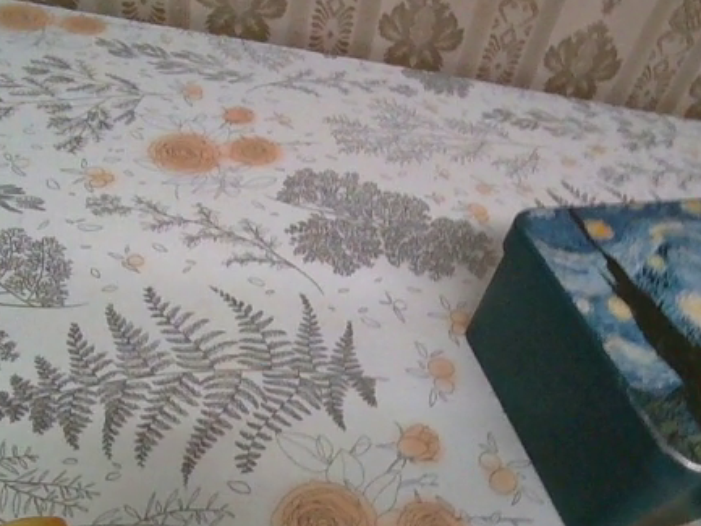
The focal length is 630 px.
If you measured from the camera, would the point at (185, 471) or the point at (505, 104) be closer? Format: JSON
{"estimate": "point at (185, 471)"}
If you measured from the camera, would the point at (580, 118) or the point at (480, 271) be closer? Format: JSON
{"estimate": "point at (480, 271)"}
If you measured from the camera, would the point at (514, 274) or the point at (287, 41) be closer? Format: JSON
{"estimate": "point at (514, 274)"}
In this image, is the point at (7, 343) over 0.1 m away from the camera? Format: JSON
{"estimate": true}
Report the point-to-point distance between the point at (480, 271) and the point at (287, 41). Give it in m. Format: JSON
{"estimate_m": 0.272}
